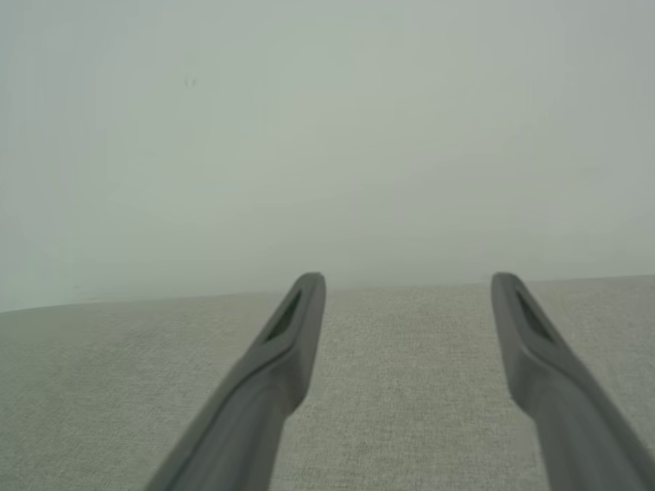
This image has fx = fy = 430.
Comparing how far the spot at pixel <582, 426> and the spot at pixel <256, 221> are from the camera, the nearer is the spot at pixel <582, 426>.
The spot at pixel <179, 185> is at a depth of 73.1 cm.
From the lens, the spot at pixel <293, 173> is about 66.1 cm away.
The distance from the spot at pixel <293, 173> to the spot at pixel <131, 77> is 27.2 cm.
